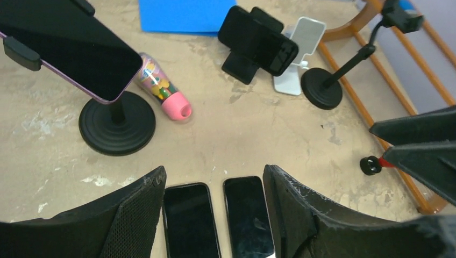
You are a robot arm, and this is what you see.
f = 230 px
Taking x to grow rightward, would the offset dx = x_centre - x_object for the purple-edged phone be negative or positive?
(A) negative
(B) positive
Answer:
B
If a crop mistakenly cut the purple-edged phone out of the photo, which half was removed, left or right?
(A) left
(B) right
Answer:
A
